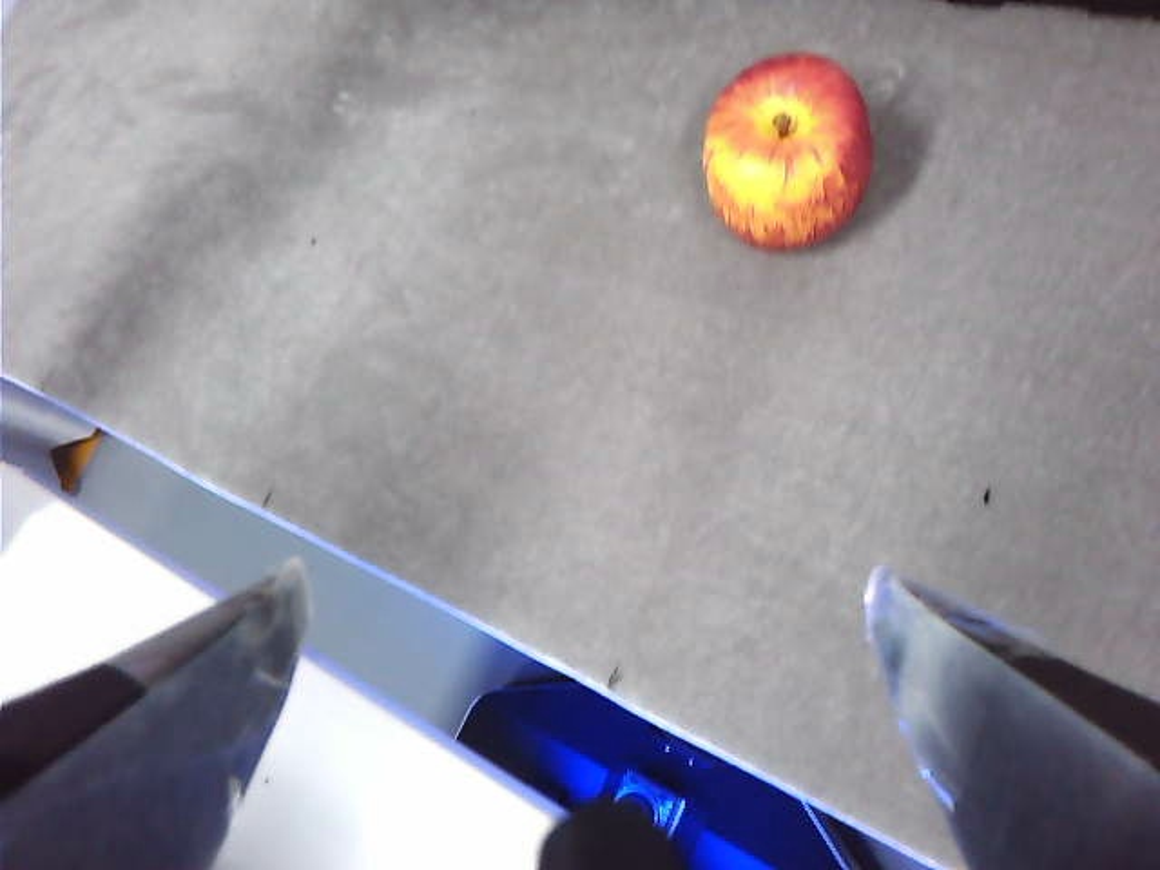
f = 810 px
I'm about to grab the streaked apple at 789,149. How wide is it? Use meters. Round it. Measured across, the streaked apple at 789,149 comes to 0.07 m.
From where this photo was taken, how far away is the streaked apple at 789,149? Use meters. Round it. From the viewpoint of this photo, the streaked apple at 789,149 is 0.32 m away.
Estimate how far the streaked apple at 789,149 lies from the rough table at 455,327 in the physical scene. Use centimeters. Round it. The real-world distance between the rough table at 455,327 and the streaked apple at 789,149 is approximately 19 cm.
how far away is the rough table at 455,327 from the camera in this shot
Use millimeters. The estimated depth of the rough table at 455,327 from the camera is 429 mm.
